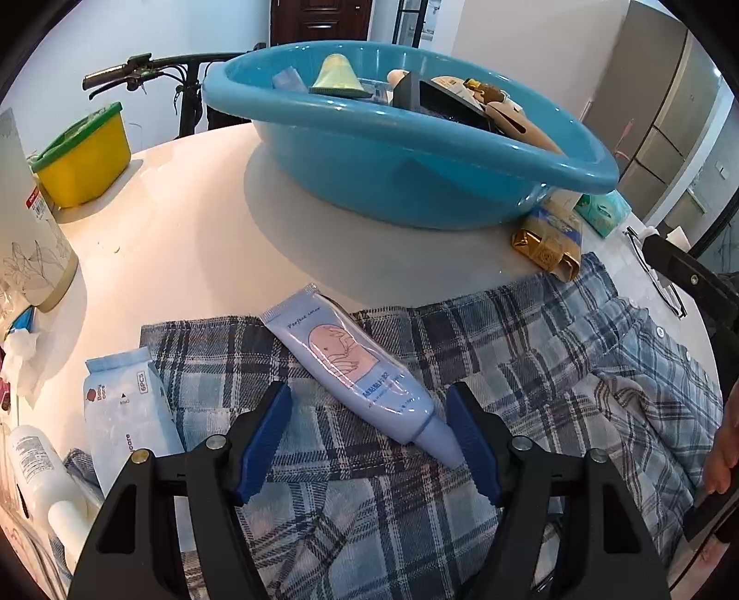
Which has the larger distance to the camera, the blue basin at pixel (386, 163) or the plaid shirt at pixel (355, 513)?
The blue basin.

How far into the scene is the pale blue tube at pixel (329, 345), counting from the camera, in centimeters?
Roughly 12 centimeters.

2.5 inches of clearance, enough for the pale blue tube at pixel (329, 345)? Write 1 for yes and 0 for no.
1

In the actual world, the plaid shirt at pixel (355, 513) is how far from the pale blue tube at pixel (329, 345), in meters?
Roughly 0.08 meters.

